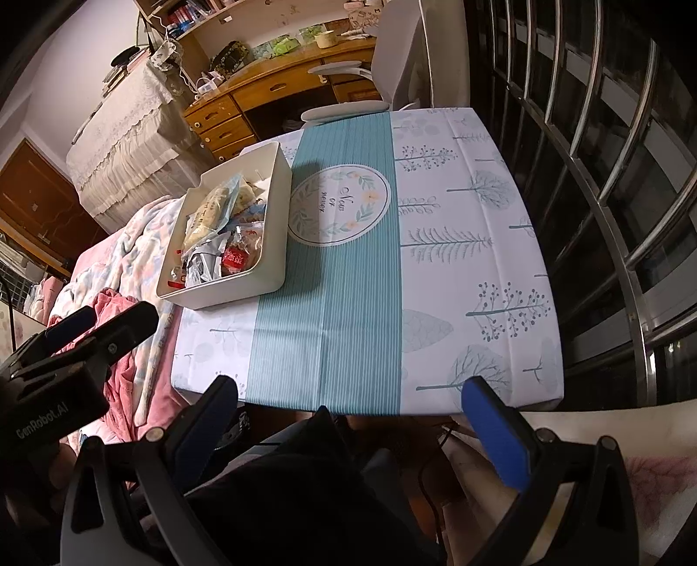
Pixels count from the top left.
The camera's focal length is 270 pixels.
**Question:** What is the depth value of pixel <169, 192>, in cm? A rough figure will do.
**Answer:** Seen from the camera, pixel <169, 192> lies at a depth of 143 cm.

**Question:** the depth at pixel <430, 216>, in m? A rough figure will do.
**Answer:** Pixel <430, 216> is at a depth of 0.41 m.

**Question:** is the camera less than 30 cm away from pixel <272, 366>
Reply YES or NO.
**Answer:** NO

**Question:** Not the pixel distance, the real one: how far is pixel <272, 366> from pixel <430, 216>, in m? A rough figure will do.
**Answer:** The estimated distance from pixel <430, 216> to pixel <272, 366> is 0.35 m.

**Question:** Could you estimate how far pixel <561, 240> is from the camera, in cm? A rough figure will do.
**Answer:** Along the camera's viewing axis, pixel <561, 240> is 43 cm out.

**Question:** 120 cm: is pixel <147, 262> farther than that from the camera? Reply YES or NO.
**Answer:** NO

